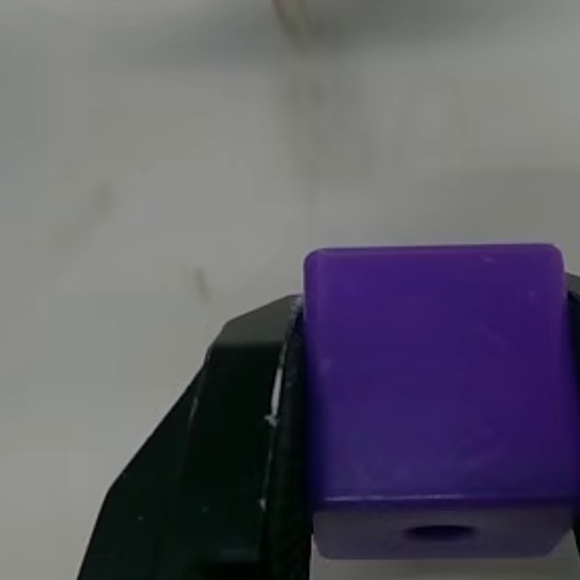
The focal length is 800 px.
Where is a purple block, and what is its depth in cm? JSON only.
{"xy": [446, 393], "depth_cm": 7.9}
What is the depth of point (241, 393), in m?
0.070
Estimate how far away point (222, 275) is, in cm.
13.5
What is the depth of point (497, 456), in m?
0.075
